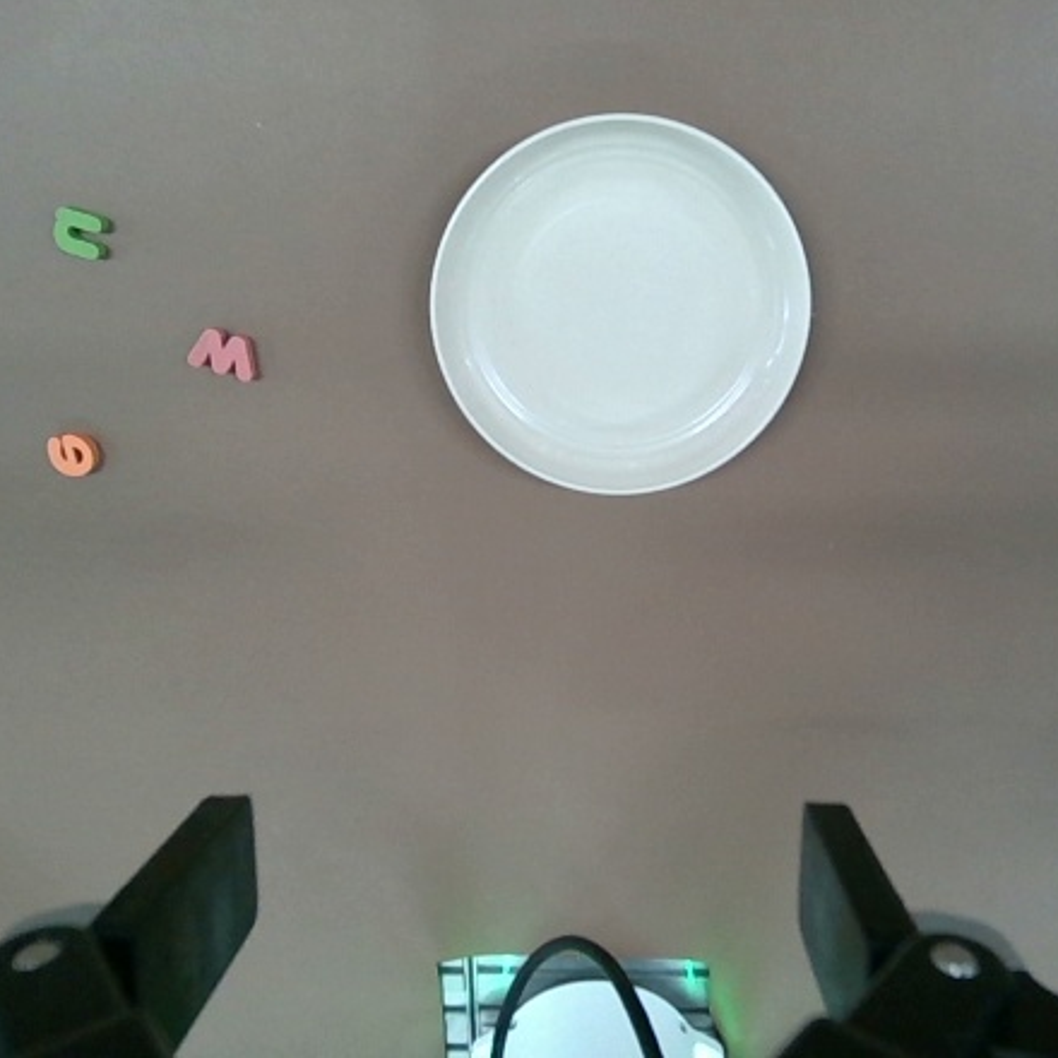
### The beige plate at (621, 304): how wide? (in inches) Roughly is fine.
8 inches

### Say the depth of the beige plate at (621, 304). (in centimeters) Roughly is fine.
50 centimeters

